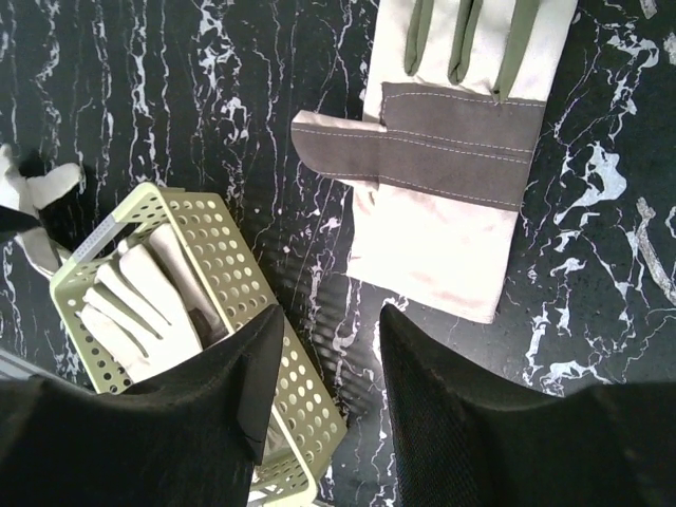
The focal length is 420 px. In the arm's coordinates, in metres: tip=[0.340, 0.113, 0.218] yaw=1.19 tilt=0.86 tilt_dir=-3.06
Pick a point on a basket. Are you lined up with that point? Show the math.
Basket: pixel (217, 259)
Where the gripper would land if it went straight down: (449, 257)
Error right in the picture ≈ -0.190 m
Error up in the picture ≈ -0.009 m
Picture right, in the arm's axes = (cos(yaw), sin(yaw)) = (cos(1.19), sin(1.19)) = (0.372, 0.928)
Picture up, in the arm's axes = (-sin(yaw), cos(yaw)) = (-0.928, 0.372)
Move = error right * picture right + error up * picture up = -0.190 * (0.372, 0.928) + (-0.009) * (-0.928, 0.372) = (-0.062, -0.180) m
New position = tip + move = (0.340, 0.113) + (-0.062, -0.180) = (0.278, -0.067) m
Distance to move = sqrt((-0.062)^2 + (-0.180)^2) = 0.190 m
Lined up (within 0.02 m)? 0.190 >= 0.02, so no
